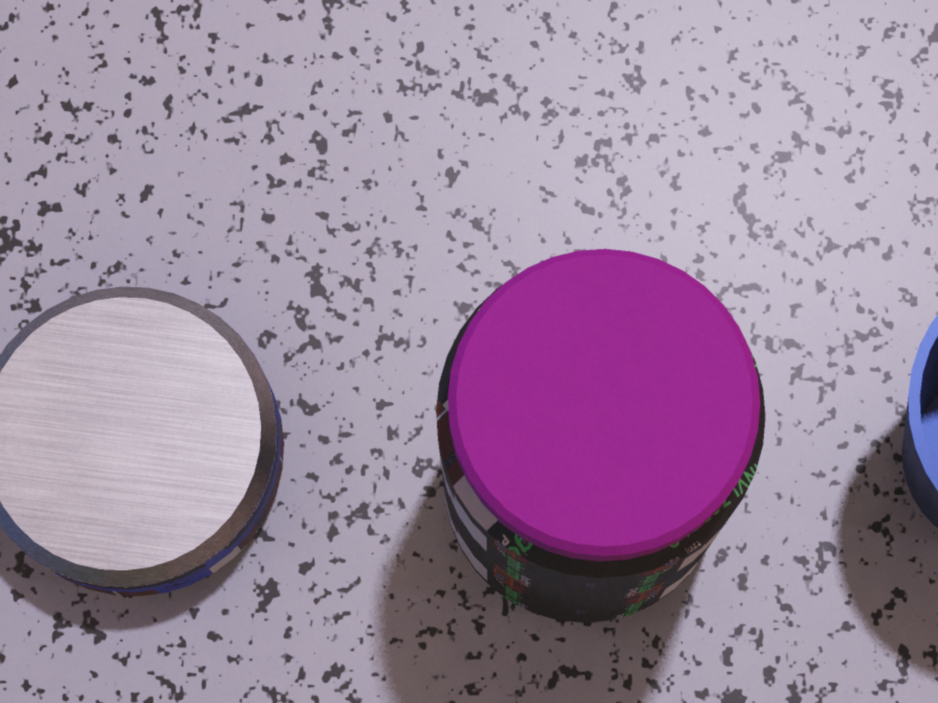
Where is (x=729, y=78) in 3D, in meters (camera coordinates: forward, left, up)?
(0.764, -0.078, 0.082)

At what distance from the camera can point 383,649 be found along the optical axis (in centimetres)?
73.2

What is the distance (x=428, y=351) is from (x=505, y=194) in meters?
0.052

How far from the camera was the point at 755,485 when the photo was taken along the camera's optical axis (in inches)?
29.15

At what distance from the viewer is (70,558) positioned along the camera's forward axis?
0.703m

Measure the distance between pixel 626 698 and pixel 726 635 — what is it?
0.111 ft

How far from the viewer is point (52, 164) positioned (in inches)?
29.96

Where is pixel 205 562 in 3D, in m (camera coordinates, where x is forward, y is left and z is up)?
(0.708, 0.073, -0.059)

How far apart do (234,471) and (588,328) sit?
0.146 m

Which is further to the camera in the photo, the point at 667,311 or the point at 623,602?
the point at 623,602

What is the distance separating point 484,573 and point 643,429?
0.129m

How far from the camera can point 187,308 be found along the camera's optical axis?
2.353ft

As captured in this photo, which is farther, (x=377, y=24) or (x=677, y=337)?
(x=377, y=24)

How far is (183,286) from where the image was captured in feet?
2.471

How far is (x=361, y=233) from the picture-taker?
2.480 ft

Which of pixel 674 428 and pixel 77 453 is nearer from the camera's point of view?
pixel 674 428

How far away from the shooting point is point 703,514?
59.4 cm
